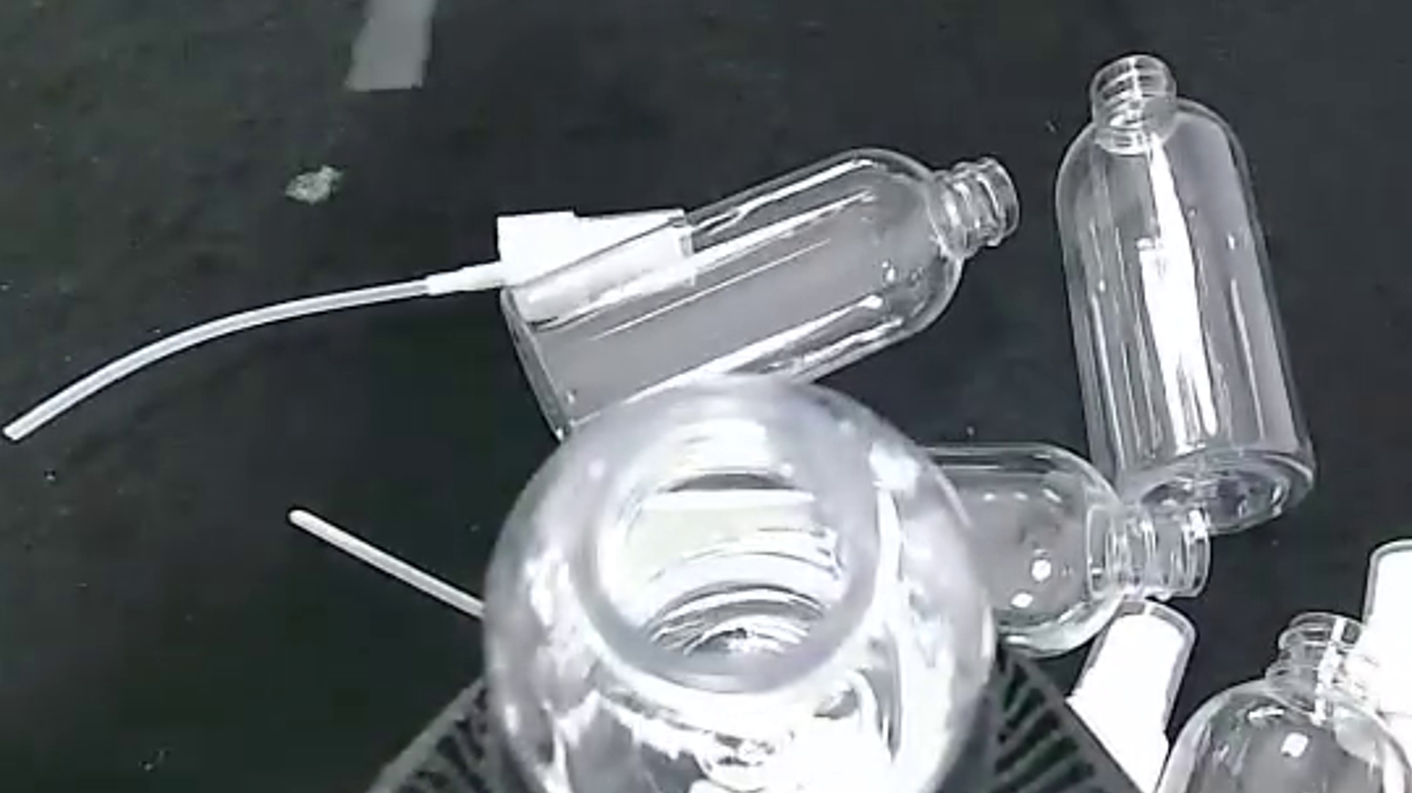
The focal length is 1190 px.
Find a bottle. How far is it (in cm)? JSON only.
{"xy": [1193, 417], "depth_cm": 22.8}
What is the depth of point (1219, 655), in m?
0.249
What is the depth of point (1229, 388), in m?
0.227
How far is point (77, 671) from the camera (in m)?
0.239
